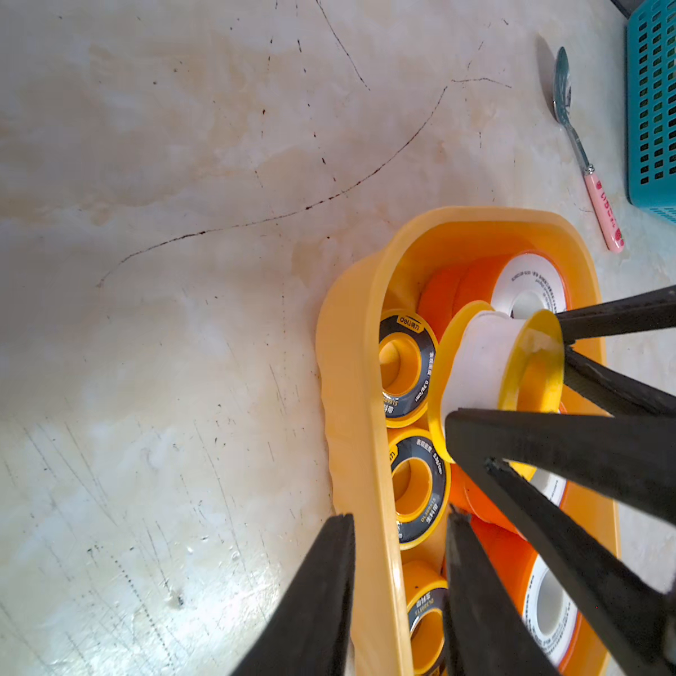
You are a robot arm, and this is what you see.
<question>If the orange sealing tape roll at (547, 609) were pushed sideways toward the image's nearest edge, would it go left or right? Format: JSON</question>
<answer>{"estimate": "right"}</answer>
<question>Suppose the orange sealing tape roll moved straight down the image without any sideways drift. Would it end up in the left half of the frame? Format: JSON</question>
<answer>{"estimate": "no"}</answer>
